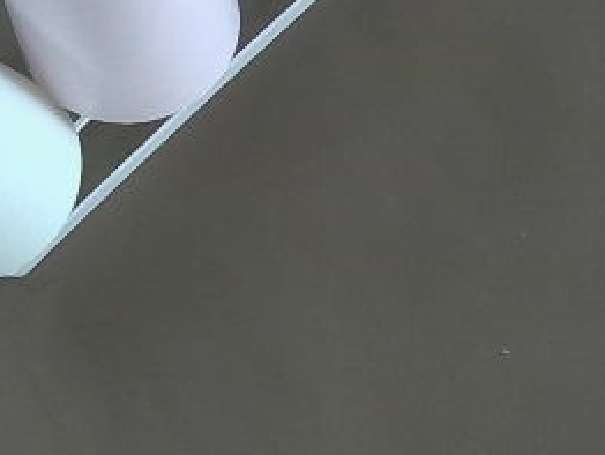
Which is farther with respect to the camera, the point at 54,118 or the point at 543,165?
the point at 543,165

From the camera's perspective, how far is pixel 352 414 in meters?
0.434

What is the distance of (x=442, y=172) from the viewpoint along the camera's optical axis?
0.439 metres

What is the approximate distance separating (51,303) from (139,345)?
4.0 cm

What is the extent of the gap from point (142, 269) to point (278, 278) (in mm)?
56

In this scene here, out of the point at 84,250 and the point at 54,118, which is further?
the point at 84,250

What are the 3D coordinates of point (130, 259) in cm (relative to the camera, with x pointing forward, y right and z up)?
(44.7, -7.0, -1.3)

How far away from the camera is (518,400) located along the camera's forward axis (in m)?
0.429

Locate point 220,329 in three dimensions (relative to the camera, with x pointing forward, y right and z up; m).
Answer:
(0.441, -0.033, -0.041)

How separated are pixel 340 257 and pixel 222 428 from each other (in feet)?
0.274

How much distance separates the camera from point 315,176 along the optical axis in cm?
44.4

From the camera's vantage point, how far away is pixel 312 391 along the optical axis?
43.6 centimetres

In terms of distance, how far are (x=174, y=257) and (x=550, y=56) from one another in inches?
6.95

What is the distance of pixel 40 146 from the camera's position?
341 mm

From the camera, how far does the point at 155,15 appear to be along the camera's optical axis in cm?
31.5

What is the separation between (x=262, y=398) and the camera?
43.7 cm

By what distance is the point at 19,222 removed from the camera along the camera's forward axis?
1.122 ft

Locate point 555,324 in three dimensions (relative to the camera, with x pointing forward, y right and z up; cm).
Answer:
(43.0, 10.2, -3.9)

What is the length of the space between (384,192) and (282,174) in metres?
0.043

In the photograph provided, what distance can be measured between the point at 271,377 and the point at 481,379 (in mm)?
85

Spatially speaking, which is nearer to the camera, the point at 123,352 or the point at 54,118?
the point at 54,118
